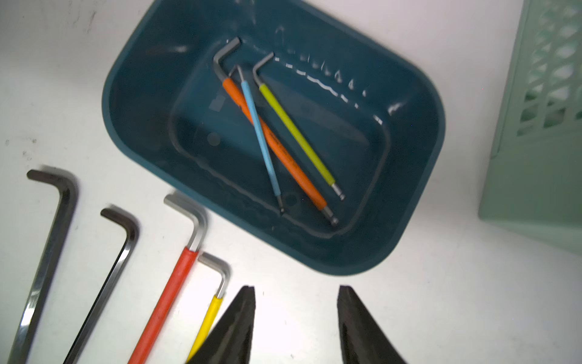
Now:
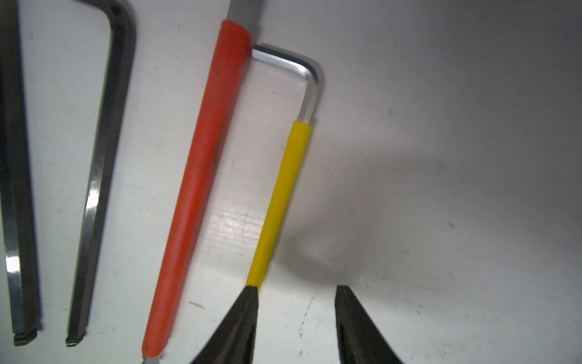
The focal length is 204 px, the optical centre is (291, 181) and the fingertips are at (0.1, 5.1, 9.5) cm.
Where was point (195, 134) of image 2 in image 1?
[162, 295]
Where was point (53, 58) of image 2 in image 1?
[87, 241]
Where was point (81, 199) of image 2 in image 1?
[77, 325]
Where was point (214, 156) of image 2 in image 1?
[168, 309]
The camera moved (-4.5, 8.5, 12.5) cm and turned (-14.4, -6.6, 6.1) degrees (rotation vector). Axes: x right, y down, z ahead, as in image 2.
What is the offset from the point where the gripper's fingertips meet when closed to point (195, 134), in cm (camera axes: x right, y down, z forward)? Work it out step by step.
Same point in image 1: (162, 295)
Lens distortion: small, but non-square pixels can throw off triangulation
Estimated depth ≈ 10.2 cm
Right of the camera = (x - centre x) * depth / focal length = (195 - 291) * 10.2 / 204 = -4.8 cm
Down from the camera = (y - centre y) * depth / focal length = (134 - 181) * 10.2 / 204 = -2.4 cm
Offset = (right, down, depth) - fingertips = (-4.8, -2.4, 10.2) - (0.1, 5.1, 9.5) = (-4.9, -7.5, 0.7) cm
Between the fingers? no
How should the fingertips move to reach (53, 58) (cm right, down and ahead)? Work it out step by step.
Same point in image 1: (87, 241)
Lens distortion: small, but non-square pixels can throw off triangulation
Estimated depth ≈ 11.2 cm
Right of the camera ≈ -13.1 cm
Down from the camera ≈ -6.3 cm
Offset = (right, down, depth) - fingertips = (-13.1, -6.3, 11.2) - (0.1, 5.1, 9.5) = (-13.2, -11.4, 1.7) cm
Between the fingers? no
